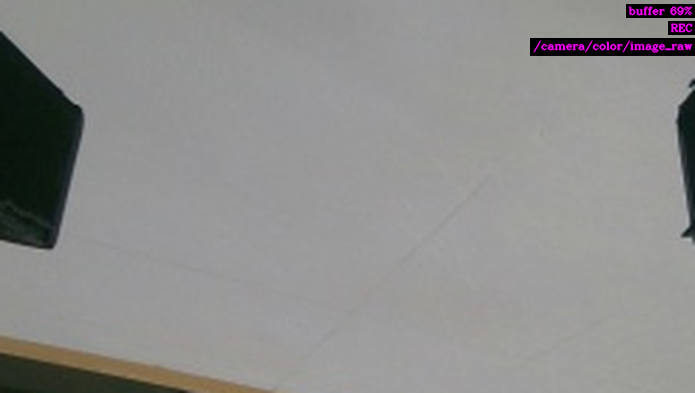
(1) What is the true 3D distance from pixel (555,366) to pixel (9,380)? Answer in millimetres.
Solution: Around 1521 millimeters.
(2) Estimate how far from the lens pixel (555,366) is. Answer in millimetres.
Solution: Pixel (555,366) sits about 367 millimeters away.
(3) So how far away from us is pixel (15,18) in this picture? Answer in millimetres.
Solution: Somewhere near 205 millimeters.
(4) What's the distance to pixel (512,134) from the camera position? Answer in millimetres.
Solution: Around 214 millimeters.
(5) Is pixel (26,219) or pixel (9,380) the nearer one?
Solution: Pixel (26,219), I think.
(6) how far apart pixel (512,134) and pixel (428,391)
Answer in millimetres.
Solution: It's about 265 millimeters.
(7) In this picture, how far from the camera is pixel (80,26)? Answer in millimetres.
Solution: It's 204 millimeters away.
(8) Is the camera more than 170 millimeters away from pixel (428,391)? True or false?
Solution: true
